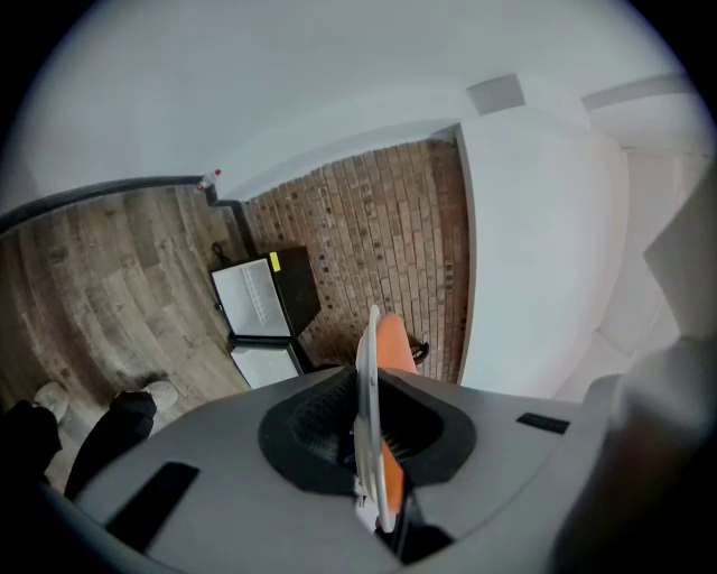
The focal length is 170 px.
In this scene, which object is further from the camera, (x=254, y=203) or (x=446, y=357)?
(x=446, y=357)

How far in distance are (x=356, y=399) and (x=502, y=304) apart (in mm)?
1175

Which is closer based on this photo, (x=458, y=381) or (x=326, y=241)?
(x=326, y=241)

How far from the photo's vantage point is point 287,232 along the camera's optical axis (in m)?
1.01

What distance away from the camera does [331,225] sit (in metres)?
0.96

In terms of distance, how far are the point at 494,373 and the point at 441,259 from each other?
1155 millimetres

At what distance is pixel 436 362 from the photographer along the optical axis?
1345 millimetres

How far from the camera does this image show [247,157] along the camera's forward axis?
64.2cm

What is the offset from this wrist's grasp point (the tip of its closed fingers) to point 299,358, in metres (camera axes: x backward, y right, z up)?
(-0.686, -0.316, -0.316)

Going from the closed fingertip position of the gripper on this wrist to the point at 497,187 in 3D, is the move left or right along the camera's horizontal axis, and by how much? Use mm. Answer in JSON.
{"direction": "right", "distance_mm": 655}

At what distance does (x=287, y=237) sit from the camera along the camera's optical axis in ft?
3.36

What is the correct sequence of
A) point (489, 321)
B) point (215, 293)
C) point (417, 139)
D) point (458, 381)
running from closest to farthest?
point (417, 139)
point (215, 293)
point (489, 321)
point (458, 381)

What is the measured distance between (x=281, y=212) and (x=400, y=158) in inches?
30.08

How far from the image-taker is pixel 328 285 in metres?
1.14

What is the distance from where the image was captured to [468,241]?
0.89 meters

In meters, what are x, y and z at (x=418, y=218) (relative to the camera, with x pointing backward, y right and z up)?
(-0.885, 0.327, 0.381)

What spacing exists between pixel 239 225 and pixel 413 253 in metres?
1.20

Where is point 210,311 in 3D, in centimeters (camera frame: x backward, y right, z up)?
(-76.7, -84.8, -14.4)

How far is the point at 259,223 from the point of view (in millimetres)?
1007

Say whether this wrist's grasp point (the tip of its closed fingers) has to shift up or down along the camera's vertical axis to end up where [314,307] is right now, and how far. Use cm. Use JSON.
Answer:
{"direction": "down", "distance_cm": 8.1}

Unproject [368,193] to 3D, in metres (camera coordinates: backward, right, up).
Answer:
(-0.863, 0.043, 0.509)

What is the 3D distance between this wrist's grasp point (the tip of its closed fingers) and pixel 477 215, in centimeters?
90.9

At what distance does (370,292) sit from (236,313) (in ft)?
2.74

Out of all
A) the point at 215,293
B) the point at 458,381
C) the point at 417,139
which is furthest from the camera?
the point at 458,381

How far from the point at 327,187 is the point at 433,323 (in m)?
1.14

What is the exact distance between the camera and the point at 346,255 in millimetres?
1030

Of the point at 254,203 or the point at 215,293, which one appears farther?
the point at 254,203
